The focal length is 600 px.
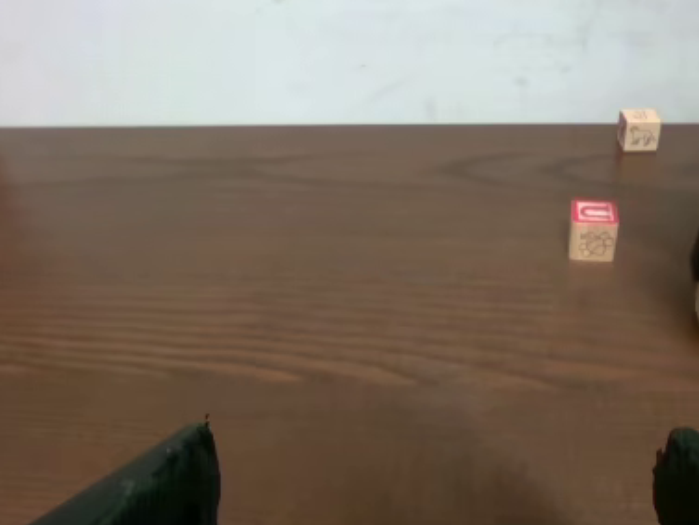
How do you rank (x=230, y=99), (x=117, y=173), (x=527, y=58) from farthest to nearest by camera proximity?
(x=230, y=99), (x=117, y=173), (x=527, y=58)

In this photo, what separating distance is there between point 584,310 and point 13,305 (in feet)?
1.208

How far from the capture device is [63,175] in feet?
1.936

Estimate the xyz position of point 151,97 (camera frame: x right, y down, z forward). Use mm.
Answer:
(-200, -170, 647)

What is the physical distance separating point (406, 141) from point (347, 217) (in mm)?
140

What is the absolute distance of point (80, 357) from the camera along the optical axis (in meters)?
0.377

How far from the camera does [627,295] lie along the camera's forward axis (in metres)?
0.353

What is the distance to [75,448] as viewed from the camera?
320mm

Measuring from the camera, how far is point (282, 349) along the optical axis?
35.7cm

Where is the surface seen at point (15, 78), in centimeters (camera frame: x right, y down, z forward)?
(-33.9, -19.0, 66.7)

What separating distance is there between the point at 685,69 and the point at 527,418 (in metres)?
0.403

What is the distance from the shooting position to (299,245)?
0.445m

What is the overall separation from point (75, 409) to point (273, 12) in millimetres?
390

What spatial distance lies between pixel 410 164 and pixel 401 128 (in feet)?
0.256

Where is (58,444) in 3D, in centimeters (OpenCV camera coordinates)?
(-14.3, 9.0, 32.4)

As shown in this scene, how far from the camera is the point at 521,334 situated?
339mm

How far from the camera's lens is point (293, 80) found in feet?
1.975

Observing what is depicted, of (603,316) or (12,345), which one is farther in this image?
(12,345)

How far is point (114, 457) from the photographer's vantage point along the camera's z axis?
0.312 meters

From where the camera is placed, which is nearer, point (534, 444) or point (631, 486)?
point (631, 486)

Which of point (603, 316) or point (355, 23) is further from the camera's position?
point (355, 23)

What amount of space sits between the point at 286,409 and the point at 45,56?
507mm

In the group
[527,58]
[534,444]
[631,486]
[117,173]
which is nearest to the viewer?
[631,486]
